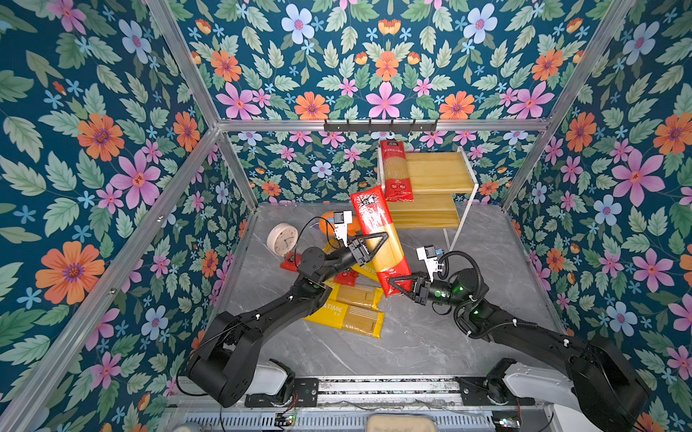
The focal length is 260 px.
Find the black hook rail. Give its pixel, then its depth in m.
(347, 128), 0.933 m
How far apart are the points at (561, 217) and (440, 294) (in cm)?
60.0
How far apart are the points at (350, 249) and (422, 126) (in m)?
0.562
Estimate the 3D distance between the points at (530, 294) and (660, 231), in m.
0.406
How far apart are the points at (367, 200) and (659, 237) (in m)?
0.693
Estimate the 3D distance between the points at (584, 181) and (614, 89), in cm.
25.3
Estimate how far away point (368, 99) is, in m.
0.891
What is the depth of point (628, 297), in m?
0.709
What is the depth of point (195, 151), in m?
0.847
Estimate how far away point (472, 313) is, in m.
0.638
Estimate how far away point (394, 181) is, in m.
0.789
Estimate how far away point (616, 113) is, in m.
0.715
